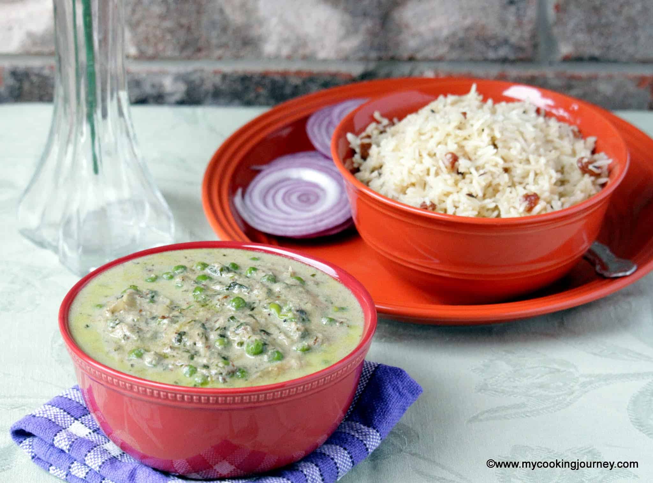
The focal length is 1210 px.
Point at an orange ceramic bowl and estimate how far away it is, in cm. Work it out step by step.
Position in the image: (472, 238)
Edge pixels: (352, 212), (608, 202)
Span in the image = √((608 - 352)² + (212 - 202)²) = 256 px
Real span ≈ 14.0 cm
Depth = focal length × real span / span in the image = 1210 × 14.0 / 256 = 66.2 cm
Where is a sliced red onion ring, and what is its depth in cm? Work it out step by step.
Position in the image: (296, 198)
Edge pixels: (234, 200), (346, 196)
Span in the image = √((346 - 234)² + (200 - 196)²) = 112 px
Real span ≈ 7.1 cm
Depth = focal length × real span / span in the image = 1210 × 7.1 / 112 = 76.7 cm
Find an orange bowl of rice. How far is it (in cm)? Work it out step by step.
Position in the image: (480, 183)
Edge pixels: (344, 178), (616, 186)
Span in the image = √((616 - 344)² + (186 - 178)²) = 272 px
Real span ≈ 15.3 cm
Depth = focal length × real span / span in the image = 1210 × 15.3 / 272 = 68.1 cm
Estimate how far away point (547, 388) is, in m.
0.617
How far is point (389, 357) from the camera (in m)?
0.639
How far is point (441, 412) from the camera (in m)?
0.600
